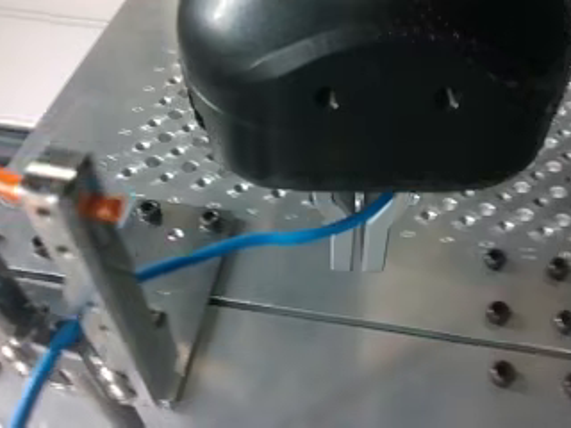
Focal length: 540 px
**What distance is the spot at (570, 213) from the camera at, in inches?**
approximately 11 inches

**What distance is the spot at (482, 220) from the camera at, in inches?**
approximately 11 inches

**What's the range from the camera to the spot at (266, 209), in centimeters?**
approximately 28 centimeters

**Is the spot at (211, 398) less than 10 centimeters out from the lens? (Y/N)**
N

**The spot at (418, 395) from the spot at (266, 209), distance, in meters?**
approximately 0.12 meters

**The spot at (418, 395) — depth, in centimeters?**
approximately 22 centimeters

